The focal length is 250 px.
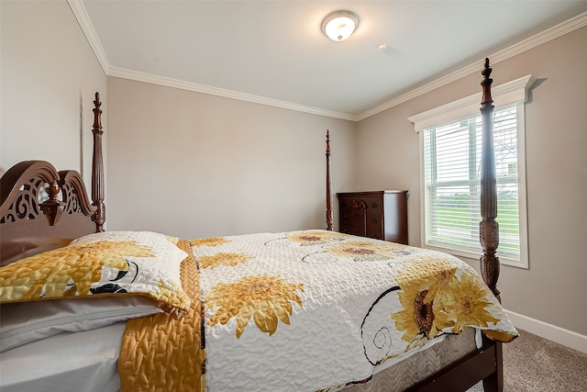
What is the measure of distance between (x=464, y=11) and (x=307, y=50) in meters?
1.18

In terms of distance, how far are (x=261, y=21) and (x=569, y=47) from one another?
2.33 meters

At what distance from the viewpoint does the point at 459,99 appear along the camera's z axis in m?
2.55

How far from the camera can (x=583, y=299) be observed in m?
1.79

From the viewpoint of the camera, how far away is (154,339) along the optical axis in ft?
2.11

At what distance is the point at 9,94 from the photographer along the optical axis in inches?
42.1

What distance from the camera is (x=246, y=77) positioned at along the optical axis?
2.67 meters

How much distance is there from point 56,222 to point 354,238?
71.4 inches

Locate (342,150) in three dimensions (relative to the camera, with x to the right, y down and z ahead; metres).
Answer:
(0.77, -0.72, 3.83)

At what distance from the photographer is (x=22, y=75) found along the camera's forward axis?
3.78ft

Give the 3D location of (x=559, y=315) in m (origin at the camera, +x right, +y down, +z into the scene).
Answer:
(2.06, 0.92, 1.90)

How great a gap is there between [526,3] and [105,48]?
3254mm

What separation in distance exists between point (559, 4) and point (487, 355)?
7.60 ft

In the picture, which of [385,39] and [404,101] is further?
[404,101]

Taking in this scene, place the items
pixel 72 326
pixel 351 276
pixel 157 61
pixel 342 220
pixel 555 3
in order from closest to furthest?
pixel 72 326, pixel 351 276, pixel 555 3, pixel 157 61, pixel 342 220

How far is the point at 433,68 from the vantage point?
2.50 m

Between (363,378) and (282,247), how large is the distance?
2.96 feet

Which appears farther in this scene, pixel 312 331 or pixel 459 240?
pixel 459 240

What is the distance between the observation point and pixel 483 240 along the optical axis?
1376 mm

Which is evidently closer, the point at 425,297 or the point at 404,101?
the point at 425,297

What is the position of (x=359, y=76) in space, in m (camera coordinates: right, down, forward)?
(0.72, -1.30, 2.68)

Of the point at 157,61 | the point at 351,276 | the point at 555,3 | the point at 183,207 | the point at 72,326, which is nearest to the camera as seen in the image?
the point at 72,326

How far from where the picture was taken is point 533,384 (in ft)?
4.83
